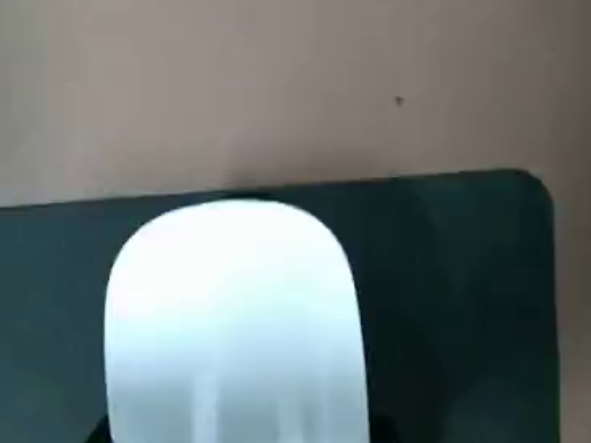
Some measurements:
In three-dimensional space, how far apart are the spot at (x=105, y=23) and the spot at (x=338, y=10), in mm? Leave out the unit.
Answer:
64
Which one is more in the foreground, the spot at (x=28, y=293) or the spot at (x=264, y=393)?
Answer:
spot at (x=264, y=393)
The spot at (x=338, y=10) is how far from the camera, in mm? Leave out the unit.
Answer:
164
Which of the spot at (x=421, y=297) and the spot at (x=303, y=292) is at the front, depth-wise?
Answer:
spot at (x=303, y=292)
